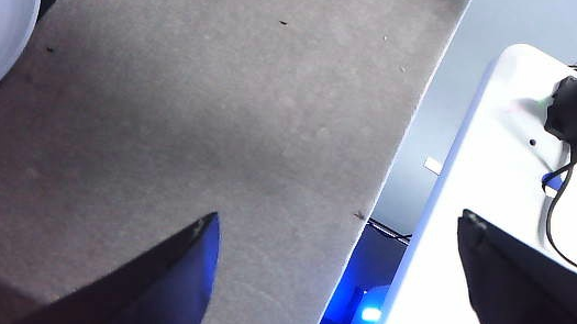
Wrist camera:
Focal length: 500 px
Measured from the fingertips, the white stand @ (x=551, y=224) is 31.8 cm away.
